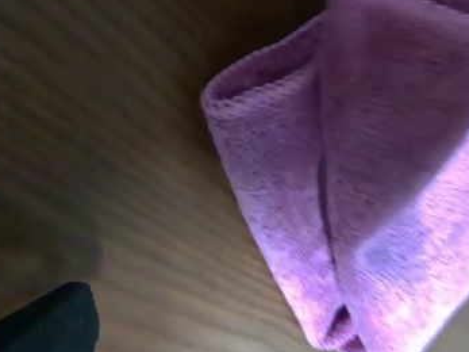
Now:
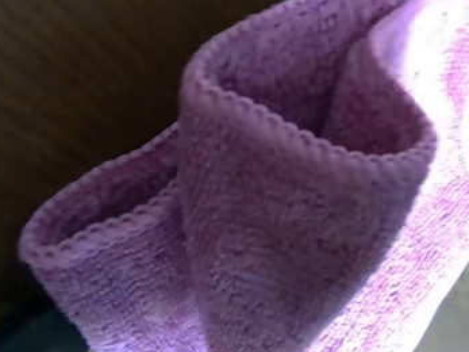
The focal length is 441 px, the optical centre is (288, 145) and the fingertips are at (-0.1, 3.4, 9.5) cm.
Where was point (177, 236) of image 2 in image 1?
[314, 103]
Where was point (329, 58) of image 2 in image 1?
out of view
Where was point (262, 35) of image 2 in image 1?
out of view
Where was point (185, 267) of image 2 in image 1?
[315, 134]
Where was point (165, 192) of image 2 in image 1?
[304, 69]
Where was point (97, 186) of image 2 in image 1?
[248, 69]
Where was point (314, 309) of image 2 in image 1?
[422, 158]
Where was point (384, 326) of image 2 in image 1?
[468, 227]
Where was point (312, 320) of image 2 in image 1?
[420, 168]
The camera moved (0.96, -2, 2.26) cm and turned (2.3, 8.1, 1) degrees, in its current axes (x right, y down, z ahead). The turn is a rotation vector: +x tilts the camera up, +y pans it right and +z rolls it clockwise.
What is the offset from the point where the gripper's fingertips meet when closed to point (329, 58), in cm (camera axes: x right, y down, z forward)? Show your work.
Same point in image 1: out of view, so can't triangulate
Depth by eye ≈ 9.2 cm
Right of the camera = (x - centre x) × depth / focal length = (329 - 288) × 9.2 / 441 = 0.9 cm
Down from the camera = (y - centre y) × depth / focal length = (58 - 145) × 9.2 / 441 = -1.8 cm
Offset = (right, down, depth) - fingertips = (0.9, -1.8, 9.2) - (-0.1, 3.4, 9.5) = (1.0, -5.2, -0.3) cm
Between the fingers? no
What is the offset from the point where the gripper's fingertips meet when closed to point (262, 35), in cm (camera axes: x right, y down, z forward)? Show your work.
Same point in image 1: out of view, so can't triangulate
Depth by eye ≈ 8.1 cm
Right of the camera = (x - centre x) × depth / focal length = (262 - 288) × 8.1 / 441 = -0.5 cm
Down from the camera = (y - centre y) × depth / focal length = (35 - 145) × 8.1 / 441 = -2.0 cm
Offset = (right, down, depth) - fingertips = (-0.5, -2.0, 8.1) - (-0.1, 3.4, 9.5) = (-0.4, -5.4, -1.4) cm
Between the fingers? no
